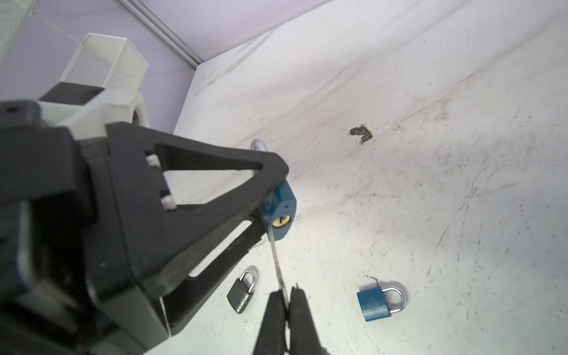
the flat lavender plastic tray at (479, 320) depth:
not in this picture
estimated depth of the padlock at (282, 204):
11.2 cm
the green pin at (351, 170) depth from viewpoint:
not in the image
